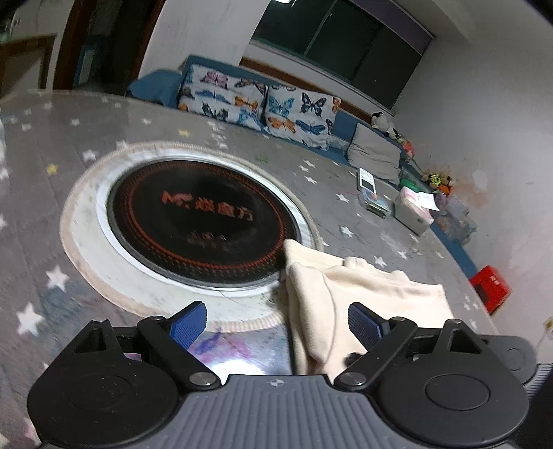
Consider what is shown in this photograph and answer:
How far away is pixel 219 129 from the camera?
19.55 inches

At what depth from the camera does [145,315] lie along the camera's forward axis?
16.4cm

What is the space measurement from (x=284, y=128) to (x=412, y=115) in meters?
1.868

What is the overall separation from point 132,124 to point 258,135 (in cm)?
29.0

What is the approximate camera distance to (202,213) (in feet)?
0.926

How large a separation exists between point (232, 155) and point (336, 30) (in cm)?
287.2

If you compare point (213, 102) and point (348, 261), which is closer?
point (348, 261)

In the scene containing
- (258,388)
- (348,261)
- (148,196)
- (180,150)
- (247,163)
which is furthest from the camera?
(247,163)

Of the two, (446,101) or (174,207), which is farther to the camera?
(446,101)

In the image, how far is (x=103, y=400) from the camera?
0.042m

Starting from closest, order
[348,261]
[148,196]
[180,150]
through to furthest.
[148,196], [348,261], [180,150]

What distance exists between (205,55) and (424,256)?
205.2 cm

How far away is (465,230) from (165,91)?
2.398 meters

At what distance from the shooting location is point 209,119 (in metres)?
0.517

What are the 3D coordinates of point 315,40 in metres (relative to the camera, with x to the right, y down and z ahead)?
(0.406, -2.224, 2.149)

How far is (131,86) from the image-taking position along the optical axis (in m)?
0.959

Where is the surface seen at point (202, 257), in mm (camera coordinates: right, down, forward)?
(-71, 13, 235)

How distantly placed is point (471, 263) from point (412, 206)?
1786mm

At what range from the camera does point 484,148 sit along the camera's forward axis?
5.618 ft

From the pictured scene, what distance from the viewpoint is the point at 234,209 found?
0.314m

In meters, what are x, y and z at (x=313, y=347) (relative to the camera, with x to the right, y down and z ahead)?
(0.027, 0.079, 0.183)

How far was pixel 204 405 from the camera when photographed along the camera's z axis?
0.165ft
